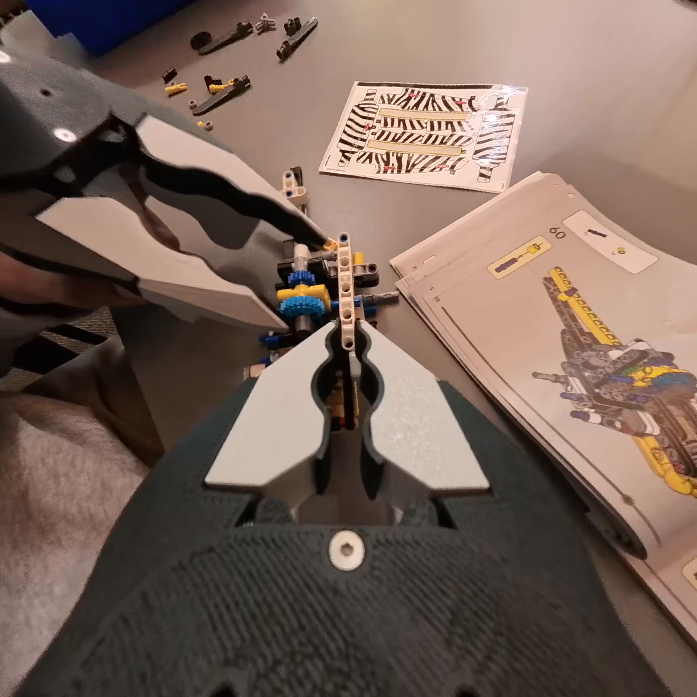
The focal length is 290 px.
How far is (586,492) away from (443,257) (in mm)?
150

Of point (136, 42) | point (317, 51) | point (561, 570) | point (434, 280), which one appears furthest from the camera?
point (136, 42)

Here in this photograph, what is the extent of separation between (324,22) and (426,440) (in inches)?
16.51

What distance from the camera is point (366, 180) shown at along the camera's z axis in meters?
0.231

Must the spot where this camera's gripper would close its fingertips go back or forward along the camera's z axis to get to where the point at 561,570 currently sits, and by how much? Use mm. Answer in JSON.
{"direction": "back", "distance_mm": 102}

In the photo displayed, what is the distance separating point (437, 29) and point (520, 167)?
0.176 metres

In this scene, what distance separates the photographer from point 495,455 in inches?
2.78

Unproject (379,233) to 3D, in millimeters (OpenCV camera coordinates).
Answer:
(23, -85, 215)

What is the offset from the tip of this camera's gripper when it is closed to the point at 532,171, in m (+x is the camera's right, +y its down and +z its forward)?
(0.132, -0.112, 0.057)

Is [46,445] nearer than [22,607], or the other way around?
[22,607]

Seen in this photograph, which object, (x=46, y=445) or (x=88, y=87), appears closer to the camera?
(x=88, y=87)

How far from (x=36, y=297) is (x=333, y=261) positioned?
0.162m

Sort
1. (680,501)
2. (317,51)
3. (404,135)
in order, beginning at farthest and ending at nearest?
(317,51) → (404,135) → (680,501)

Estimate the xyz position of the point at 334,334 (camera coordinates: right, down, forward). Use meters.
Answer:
(-0.006, -0.006, 0.122)

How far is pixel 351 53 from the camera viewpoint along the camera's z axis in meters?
0.277

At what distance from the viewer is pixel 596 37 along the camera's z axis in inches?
9.29

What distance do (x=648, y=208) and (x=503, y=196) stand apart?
0.087 m

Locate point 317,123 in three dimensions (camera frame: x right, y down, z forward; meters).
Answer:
(-0.028, -0.197, 0.257)

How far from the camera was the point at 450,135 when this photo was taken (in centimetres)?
23.0

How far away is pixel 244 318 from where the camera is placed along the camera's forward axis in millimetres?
137

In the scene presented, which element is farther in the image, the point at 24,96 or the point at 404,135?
the point at 404,135

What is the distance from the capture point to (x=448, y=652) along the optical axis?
40 millimetres

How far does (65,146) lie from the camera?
4.66 inches

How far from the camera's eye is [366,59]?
0.271 metres

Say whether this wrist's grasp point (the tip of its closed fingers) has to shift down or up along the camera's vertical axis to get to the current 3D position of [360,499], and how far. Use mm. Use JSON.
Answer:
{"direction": "down", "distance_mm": 100}

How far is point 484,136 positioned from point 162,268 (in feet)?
0.808

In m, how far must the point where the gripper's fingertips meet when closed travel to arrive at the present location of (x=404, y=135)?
0.187
